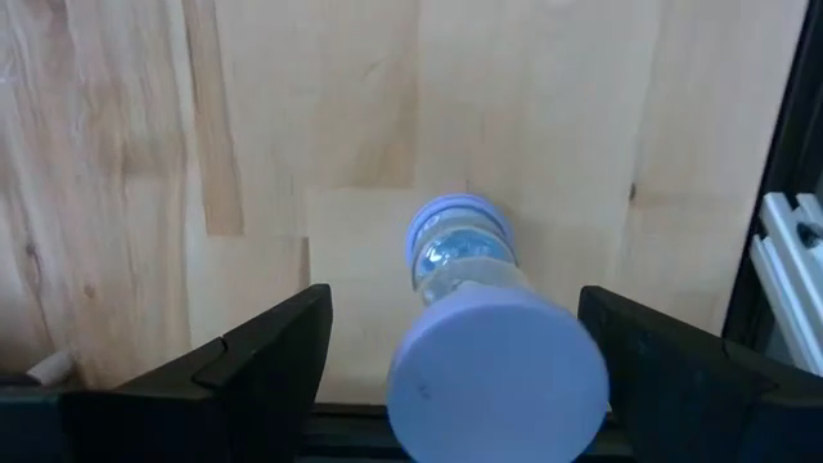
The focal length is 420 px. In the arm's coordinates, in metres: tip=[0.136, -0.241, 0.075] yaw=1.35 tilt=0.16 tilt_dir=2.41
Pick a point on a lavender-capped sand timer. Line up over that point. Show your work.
Lavender-capped sand timer: pixel (500, 374)
Going straight down, the gripper lands at: (452, 307)
Gap right in the picture ≈ 0.004 m
Gap up in the picture ≈ -0.001 m
Picture right, in the arm's axes = (cos(yaw), sin(yaw)) = (cos(1.35), sin(1.35)) = (0.219, 0.976)
Picture up, in the arm's axes = (-sin(yaw), cos(yaw)) = (-0.976, 0.219)
Move = gap right × picture right + gap up × picture up = 0.004 × (0.219, 0.976) + (-0.001) × (-0.976, 0.219) = (0.002, 0.004) m
Target = tip + move = (0.136, -0.241) + (0.002, 0.004) = (0.138, -0.237) m
Distance to move = √(0.002² + 0.004²) = 0.004 m
Lined up to begin with (within 0.02 m)? 0.004 < 0.02, so yes
